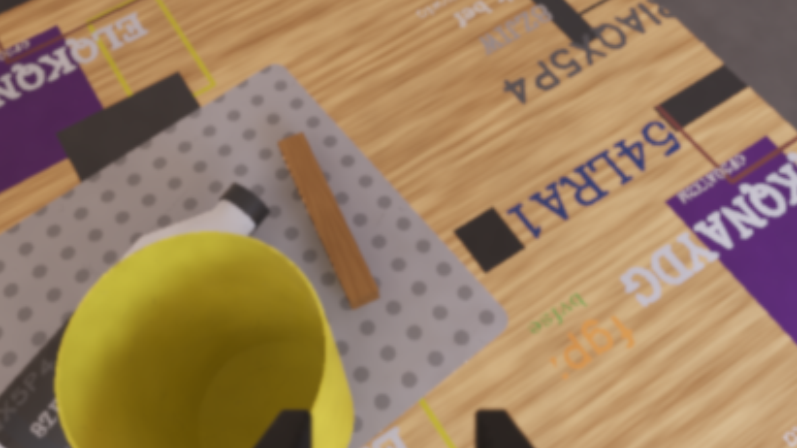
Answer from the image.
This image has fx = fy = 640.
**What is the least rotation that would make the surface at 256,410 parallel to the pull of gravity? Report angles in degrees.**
90

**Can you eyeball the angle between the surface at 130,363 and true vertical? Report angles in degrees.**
1

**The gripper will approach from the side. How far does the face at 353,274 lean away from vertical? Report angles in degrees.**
89

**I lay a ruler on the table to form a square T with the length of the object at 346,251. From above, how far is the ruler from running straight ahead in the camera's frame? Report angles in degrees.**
65

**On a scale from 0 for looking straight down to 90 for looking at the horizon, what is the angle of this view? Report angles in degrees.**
25

